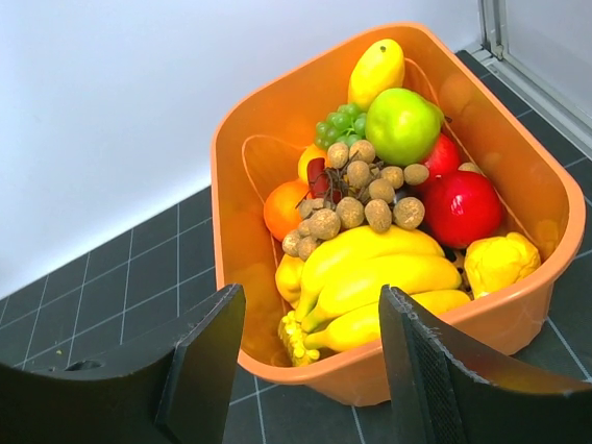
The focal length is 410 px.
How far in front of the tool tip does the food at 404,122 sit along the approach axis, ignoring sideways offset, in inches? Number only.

9.7

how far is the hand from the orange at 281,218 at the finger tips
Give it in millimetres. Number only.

329

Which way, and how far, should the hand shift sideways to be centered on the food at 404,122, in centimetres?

right: 8.2

